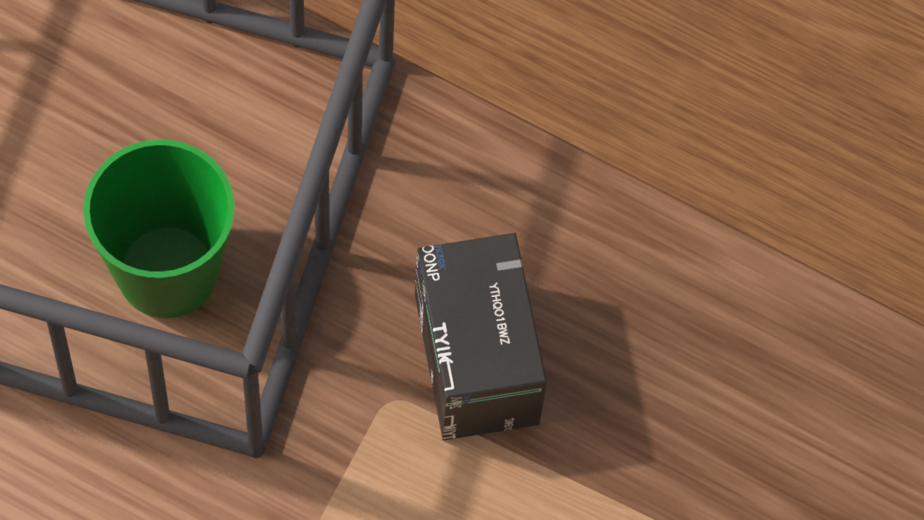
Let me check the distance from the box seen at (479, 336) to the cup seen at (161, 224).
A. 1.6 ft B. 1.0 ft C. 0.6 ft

C. 0.6 ft

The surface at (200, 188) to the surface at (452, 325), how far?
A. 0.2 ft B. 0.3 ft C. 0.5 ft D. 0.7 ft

C. 0.5 ft

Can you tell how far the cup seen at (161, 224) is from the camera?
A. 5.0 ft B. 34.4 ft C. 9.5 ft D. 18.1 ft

A. 5.0 ft

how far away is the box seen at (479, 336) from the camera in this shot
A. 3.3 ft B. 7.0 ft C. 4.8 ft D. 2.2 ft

C. 4.8 ft

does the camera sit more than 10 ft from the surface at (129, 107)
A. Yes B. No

B. No

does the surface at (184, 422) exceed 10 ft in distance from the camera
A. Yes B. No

B. No

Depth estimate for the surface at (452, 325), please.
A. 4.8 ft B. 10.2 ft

A. 4.8 ft

